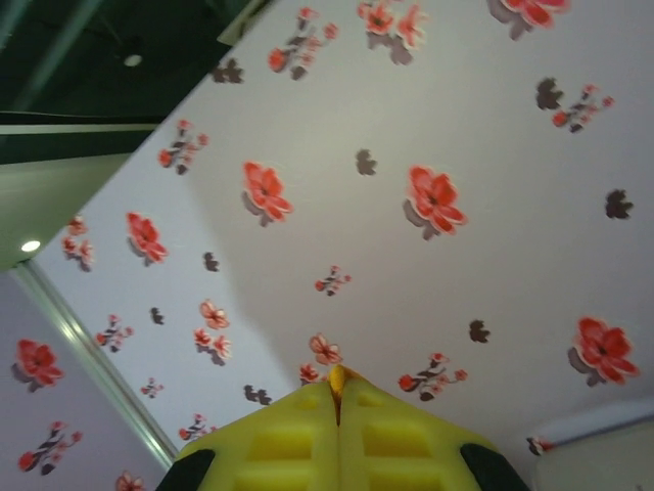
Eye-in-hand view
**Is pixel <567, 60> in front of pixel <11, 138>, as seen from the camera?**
Yep

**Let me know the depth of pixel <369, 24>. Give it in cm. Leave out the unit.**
56.9

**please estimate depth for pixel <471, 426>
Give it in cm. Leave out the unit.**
69.7

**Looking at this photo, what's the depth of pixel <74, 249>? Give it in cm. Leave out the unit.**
87.2

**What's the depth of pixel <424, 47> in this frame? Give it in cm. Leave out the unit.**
55.5

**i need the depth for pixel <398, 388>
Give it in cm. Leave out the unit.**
72.3

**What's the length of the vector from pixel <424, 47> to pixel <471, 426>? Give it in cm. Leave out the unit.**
62.3

